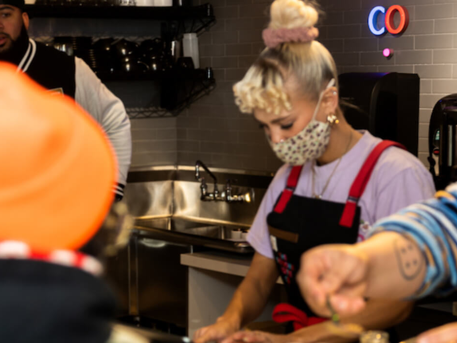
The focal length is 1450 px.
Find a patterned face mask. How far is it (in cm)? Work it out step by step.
Pixel: (306, 140)
Edge pixels: (286, 162), (336, 80)
Span in pixels = sqrt((336 - 286)**2 + (162 - 80)**2) = 96 px
Physical span ~ 16.4 cm
Depth = focal length * physical span / span in pixels = 1450 * 16.4 / 96 = 247.7 cm
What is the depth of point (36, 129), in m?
1.33
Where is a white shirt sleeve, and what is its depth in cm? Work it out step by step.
Pixel: (105, 116)
Edge pixels: (79, 58), (123, 192)
Span in pixels = sqrt((123 - 79)**2 + (192 - 58)**2) = 141 px
Physical span ~ 33.2 cm
Depth = focal length * physical span / span in pixels = 1450 * 33.2 / 141 = 341.4 cm
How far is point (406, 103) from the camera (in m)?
3.92
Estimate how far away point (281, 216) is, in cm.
256.0
